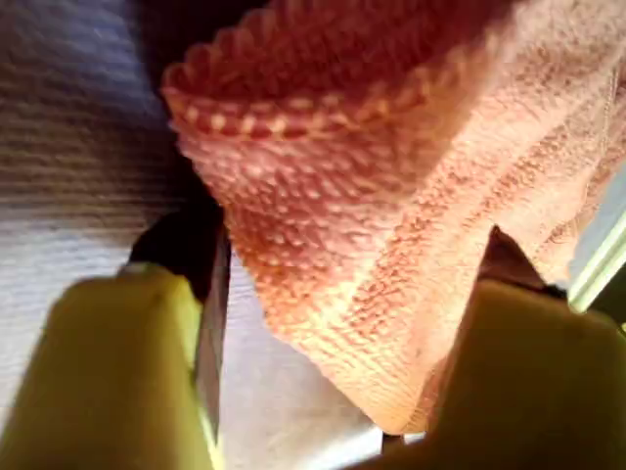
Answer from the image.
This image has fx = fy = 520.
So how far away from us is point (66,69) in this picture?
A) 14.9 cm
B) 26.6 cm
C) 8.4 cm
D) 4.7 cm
C
